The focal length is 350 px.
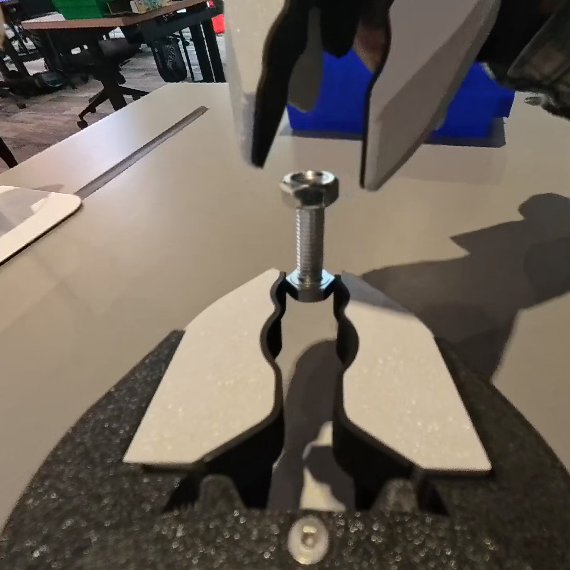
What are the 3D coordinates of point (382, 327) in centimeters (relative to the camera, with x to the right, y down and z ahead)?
(2.7, 1.2, 9.4)

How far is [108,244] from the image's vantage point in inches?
14.27

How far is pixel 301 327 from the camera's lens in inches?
9.83

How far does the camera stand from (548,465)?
0.059m

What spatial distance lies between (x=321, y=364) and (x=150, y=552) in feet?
0.603

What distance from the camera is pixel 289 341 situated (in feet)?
0.795

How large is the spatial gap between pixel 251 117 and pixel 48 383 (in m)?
0.235

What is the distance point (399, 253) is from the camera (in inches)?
11.57

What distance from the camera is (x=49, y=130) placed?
3.057 m

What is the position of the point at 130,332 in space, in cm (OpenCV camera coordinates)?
(-11.5, 3.7, 27.0)

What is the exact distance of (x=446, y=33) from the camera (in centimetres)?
8.6

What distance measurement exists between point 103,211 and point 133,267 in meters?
0.125

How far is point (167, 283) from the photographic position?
1.003 ft

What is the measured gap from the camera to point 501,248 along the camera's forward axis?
11.09 inches

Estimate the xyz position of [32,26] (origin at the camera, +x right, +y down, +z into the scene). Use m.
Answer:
(-1.377, -1.408, 2.109)
